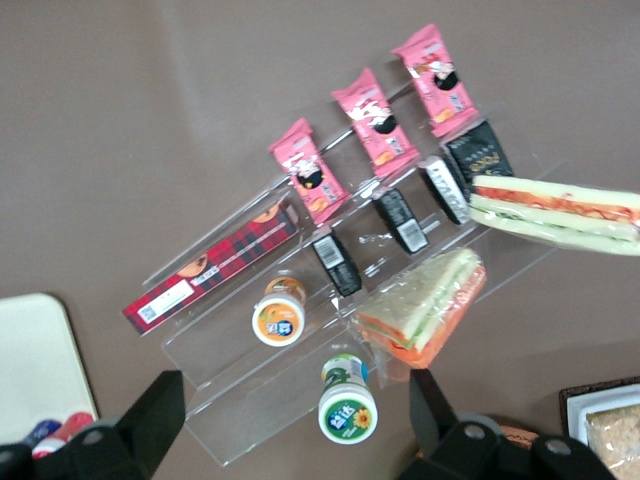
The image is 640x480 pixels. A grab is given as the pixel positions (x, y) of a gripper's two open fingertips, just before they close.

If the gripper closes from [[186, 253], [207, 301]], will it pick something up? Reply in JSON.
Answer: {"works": true}

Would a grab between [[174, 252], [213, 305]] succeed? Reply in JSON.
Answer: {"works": true}

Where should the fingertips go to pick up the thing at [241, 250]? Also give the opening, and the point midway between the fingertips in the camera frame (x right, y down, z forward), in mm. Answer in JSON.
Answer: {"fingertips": [[200, 244], [230, 284]], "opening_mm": 63, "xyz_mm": [-137, 30, 486]}

